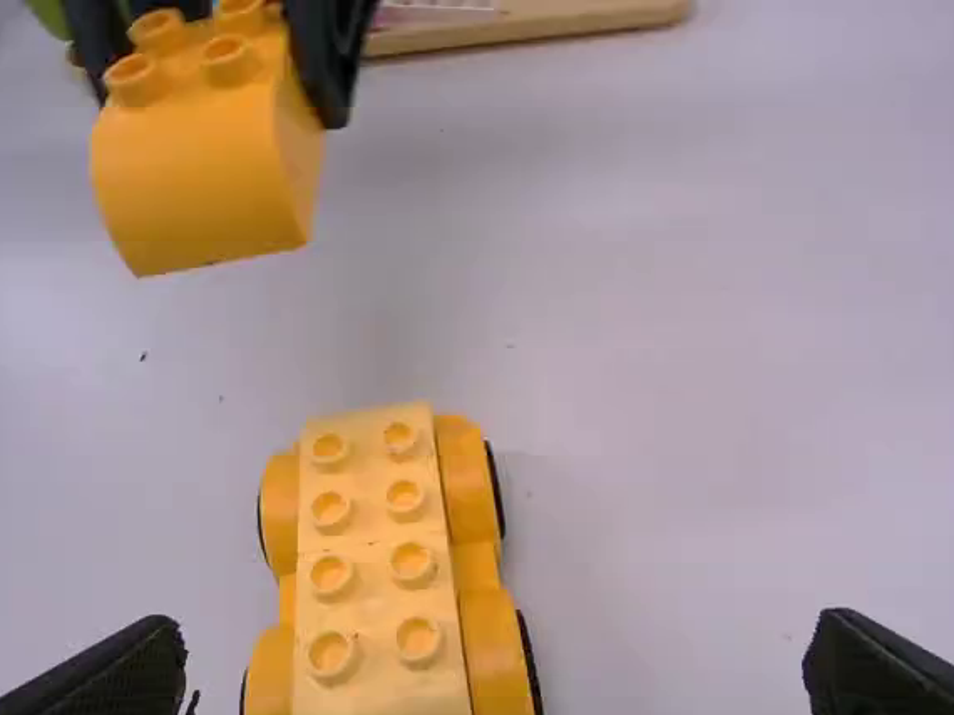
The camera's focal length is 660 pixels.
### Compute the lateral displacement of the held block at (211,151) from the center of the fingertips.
1.8 in left

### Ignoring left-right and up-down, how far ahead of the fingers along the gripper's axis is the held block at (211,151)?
1.6 in

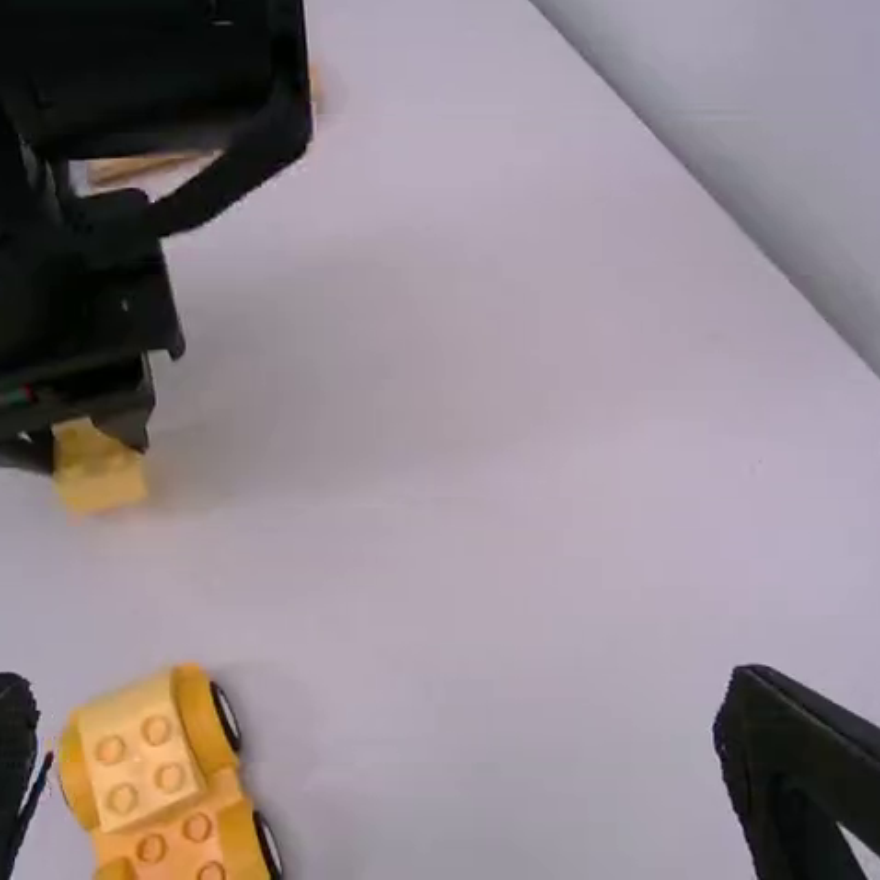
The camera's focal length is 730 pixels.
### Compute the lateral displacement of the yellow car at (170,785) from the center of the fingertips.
2.7 in left

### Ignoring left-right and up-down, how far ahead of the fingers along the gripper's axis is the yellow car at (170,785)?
3.6 in

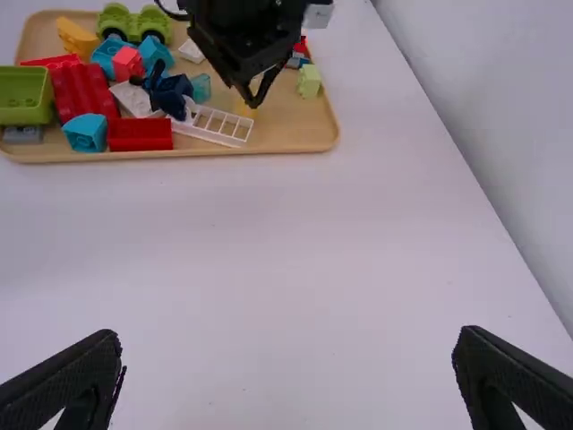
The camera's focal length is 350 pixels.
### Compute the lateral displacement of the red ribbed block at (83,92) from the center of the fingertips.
8.9 in left

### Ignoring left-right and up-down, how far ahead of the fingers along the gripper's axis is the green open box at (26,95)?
12.4 in

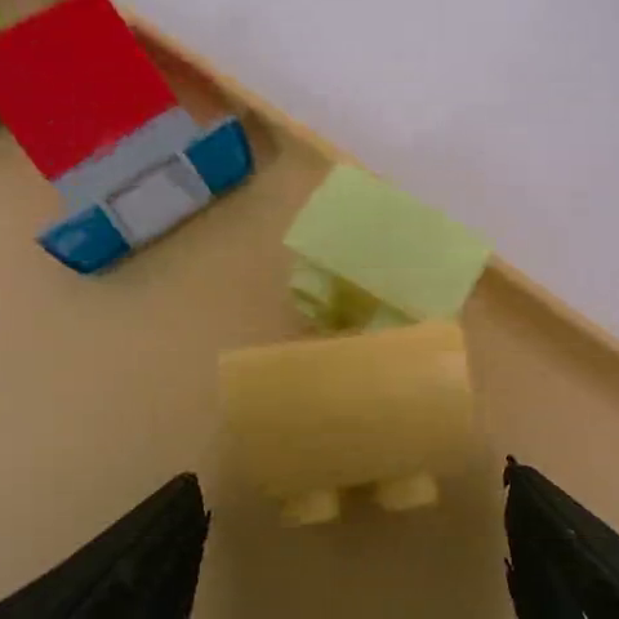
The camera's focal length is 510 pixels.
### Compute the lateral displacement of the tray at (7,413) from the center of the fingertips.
3.0 in left

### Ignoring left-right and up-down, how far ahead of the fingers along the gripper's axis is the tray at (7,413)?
0.7 in

